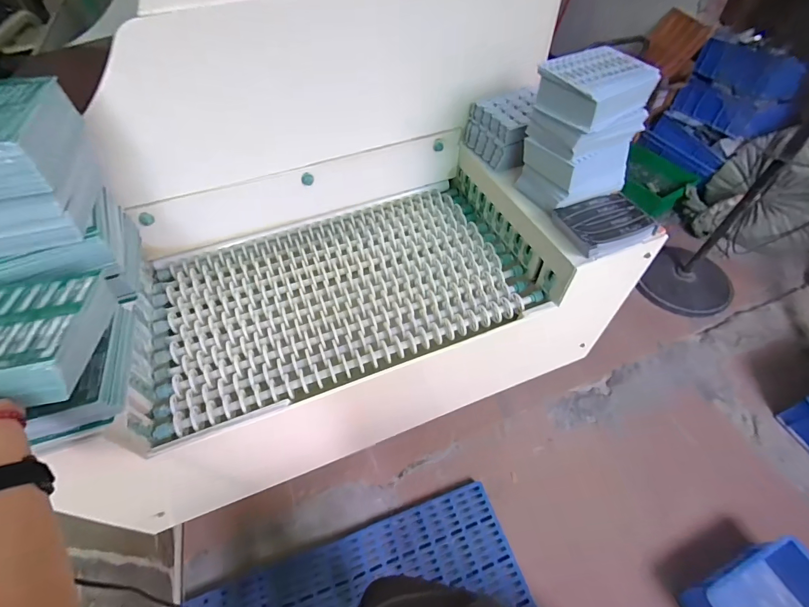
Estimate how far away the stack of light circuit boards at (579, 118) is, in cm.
66.3
